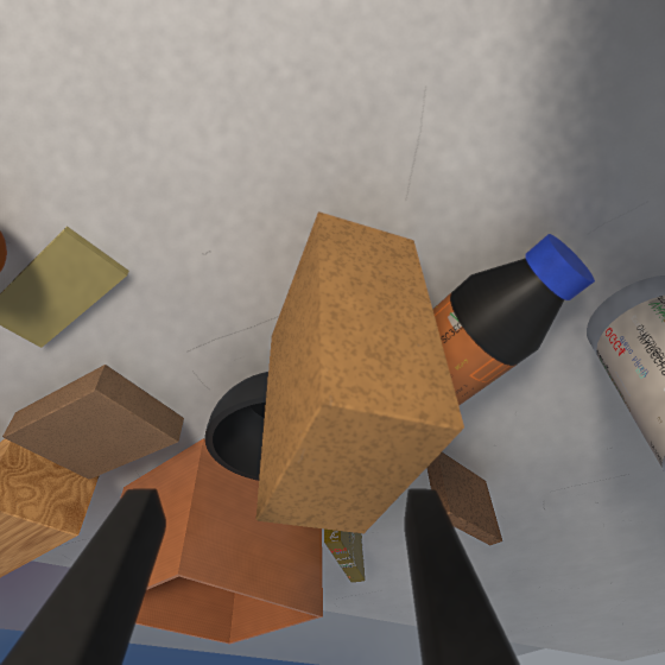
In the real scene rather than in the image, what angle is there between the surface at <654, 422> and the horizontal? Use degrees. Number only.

90

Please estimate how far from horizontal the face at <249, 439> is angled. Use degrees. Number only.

57

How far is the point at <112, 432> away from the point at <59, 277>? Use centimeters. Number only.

12

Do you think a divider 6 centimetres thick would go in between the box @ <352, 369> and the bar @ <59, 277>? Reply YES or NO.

YES

